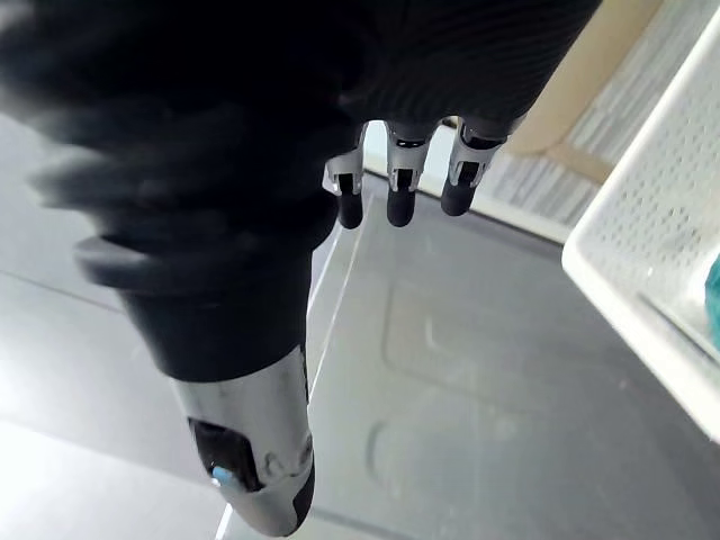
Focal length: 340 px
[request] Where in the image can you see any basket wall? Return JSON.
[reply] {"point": [658, 264]}
